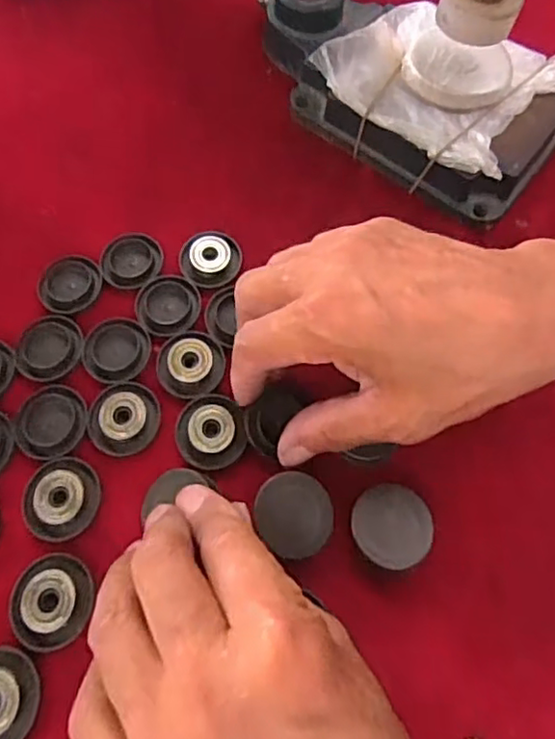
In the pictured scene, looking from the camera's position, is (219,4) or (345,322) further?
(219,4)

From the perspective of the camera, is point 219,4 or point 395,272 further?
point 219,4

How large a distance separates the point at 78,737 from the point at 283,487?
0.109 m

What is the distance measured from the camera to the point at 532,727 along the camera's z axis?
276 millimetres

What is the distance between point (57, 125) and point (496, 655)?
1.154 ft

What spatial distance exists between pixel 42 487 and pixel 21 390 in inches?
1.93

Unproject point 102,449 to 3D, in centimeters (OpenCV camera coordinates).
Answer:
(-8.1, 3.3, 29.5)

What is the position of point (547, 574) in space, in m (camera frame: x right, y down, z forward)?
(0.113, 0.081, 0.293)

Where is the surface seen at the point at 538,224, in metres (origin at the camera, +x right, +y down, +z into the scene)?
(0.149, -0.085, 0.345)

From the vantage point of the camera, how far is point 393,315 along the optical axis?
22.5cm

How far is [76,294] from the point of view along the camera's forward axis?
0.315 metres

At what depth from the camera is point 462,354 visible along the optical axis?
0.746ft

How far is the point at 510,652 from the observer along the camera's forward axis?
0.934 ft

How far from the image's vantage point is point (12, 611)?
26.9 centimetres

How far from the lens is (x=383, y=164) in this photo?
0.343 metres

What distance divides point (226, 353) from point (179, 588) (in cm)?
12.4

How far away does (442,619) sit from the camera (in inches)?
11.31

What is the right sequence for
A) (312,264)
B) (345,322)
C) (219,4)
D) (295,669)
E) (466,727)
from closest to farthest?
(295,669) < (345,322) < (312,264) < (466,727) < (219,4)

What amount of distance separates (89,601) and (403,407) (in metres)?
0.151

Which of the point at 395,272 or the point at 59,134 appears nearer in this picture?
the point at 395,272

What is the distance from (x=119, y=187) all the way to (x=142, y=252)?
0.179 ft

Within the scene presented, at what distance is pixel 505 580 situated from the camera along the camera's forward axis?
292mm

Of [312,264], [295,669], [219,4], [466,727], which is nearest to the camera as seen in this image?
[295,669]
